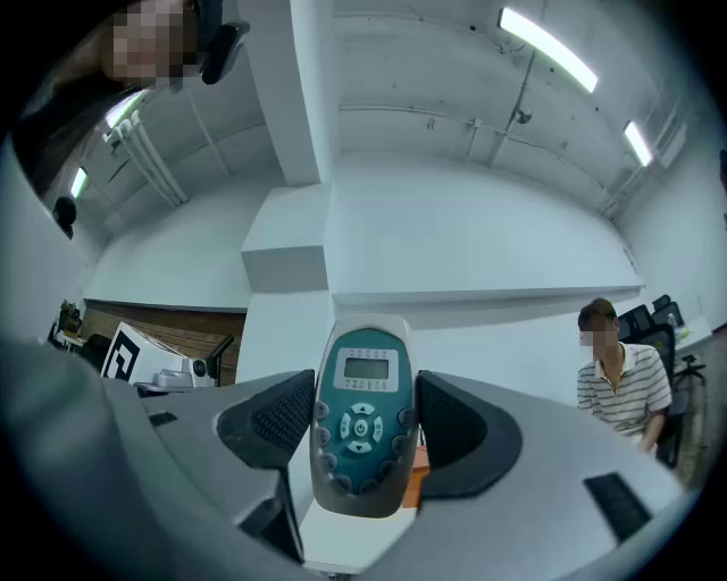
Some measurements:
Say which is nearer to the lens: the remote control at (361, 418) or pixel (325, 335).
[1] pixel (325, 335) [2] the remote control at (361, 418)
2
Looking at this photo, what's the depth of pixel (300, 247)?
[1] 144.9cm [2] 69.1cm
2
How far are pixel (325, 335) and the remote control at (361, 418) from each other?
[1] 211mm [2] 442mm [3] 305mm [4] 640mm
4
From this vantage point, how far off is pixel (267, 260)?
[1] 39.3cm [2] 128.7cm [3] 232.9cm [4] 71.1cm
4
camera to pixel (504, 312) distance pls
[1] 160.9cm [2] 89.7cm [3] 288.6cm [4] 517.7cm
2
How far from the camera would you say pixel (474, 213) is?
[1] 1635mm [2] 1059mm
2
